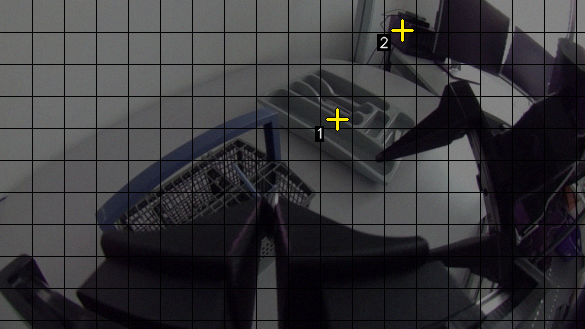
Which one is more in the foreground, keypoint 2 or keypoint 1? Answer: keypoint 1
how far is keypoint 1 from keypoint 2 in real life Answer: 1.02 m
